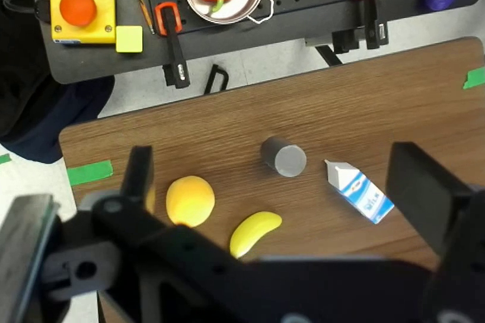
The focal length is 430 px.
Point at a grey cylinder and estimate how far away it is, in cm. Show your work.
Location: (283, 154)
Edge pixels: (275, 170), (290, 142)
Size in pixels = sqrt((290 - 275)^2 + (170 - 142)^2) = 32 px
Physical size: about 4.1 cm
Depth = focal length * physical size / size in pixels = 430 * 4.1 / 32 = 55.1 cm
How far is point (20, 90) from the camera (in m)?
0.974
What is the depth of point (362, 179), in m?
0.614
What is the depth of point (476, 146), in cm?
66.7
